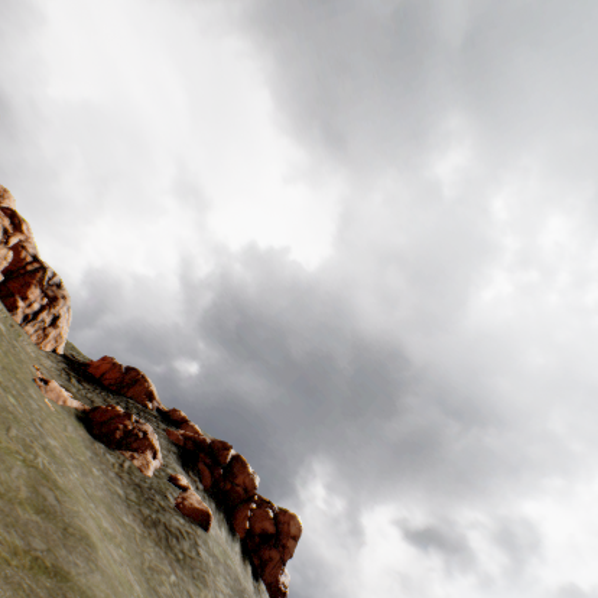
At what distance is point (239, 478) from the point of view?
135 feet

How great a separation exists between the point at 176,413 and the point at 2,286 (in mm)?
18162

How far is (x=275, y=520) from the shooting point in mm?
48646

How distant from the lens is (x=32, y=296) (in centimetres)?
3956

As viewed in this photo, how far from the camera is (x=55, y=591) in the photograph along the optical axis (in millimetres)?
11350

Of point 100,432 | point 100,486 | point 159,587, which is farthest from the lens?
point 100,432

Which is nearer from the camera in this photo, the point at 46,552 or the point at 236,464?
the point at 46,552

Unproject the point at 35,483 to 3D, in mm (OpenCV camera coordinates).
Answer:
(-9003, 6438, 16185)

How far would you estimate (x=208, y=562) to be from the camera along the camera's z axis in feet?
87.5

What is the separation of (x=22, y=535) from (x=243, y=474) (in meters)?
30.9

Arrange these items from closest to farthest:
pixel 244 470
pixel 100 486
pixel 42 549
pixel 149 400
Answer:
pixel 42 549
pixel 100 486
pixel 244 470
pixel 149 400

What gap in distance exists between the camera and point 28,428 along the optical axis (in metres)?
20.2

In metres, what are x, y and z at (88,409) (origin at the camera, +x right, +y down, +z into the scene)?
(-14.92, 8.15, 33.89)

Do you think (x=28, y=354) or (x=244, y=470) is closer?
(x=28, y=354)

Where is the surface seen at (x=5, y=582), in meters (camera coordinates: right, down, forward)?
(-6.37, 6.24, 10.10)

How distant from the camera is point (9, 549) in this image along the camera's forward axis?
37.5 ft

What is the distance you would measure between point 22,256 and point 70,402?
48.6ft

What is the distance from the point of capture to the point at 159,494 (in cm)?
2937

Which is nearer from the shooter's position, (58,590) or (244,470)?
(58,590)

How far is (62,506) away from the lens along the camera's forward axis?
645 inches

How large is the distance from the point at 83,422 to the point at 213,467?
12.9 meters

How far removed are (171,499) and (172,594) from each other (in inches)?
383

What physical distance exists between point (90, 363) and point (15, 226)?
1406cm
